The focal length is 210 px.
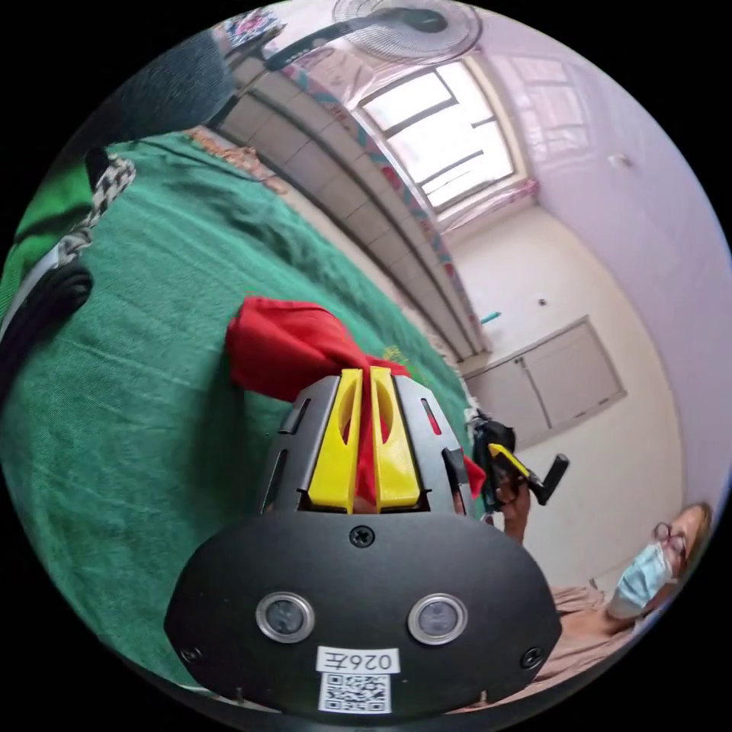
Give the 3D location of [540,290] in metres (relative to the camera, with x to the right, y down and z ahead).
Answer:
(3.095, -1.474, 2.923)

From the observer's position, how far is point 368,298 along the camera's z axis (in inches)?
27.48

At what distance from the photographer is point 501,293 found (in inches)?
131.70

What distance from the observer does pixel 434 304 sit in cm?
224.1

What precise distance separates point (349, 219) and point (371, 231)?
0.638 feet

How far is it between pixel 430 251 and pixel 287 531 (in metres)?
1.994

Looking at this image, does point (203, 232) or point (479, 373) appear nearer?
point (203, 232)

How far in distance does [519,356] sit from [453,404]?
9.072 ft

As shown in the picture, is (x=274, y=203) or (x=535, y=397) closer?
(x=274, y=203)

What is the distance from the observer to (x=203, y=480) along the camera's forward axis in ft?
0.524

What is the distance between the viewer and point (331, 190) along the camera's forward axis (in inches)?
42.98

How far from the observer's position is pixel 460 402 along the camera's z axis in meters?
1.292

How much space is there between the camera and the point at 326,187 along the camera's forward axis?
106.7 centimetres

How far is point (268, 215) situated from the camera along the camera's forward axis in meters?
0.406

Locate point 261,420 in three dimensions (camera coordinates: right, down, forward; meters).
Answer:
(-0.134, 0.059, 0.248)

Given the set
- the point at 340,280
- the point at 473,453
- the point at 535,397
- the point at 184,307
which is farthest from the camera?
the point at 535,397

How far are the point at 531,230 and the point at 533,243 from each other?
411mm

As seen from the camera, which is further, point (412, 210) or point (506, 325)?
point (506, 325)

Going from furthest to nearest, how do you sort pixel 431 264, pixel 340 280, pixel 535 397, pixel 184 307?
1. pixel 535 397
2. pixel 431 264
3. pixel 340 280
4. pixel 184 307

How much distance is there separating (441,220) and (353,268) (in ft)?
14.021

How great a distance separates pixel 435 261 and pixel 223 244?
1.843 m

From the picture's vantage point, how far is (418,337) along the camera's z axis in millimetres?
1008

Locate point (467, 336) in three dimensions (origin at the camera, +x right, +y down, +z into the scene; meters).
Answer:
(1.453, -0.536, 2.900)
